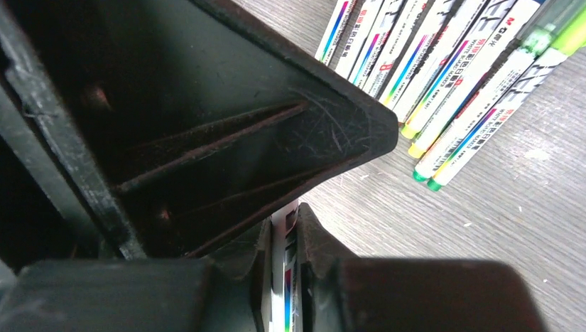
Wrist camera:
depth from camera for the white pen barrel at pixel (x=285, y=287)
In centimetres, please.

about 11.9 cm

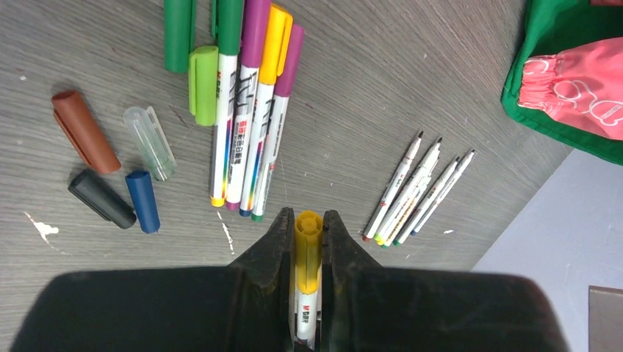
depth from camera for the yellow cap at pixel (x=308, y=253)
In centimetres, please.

about 9.1 cm

